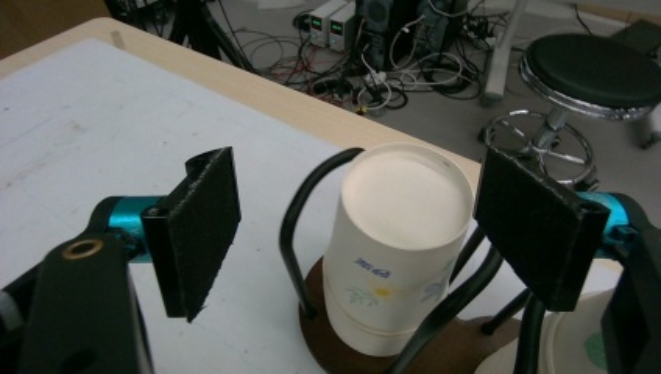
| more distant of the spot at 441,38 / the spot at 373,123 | the spot at 441,38 |
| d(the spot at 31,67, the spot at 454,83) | 1.5 m |
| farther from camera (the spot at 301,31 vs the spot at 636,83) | the spot at 301,31 |
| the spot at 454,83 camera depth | 1.6 m |
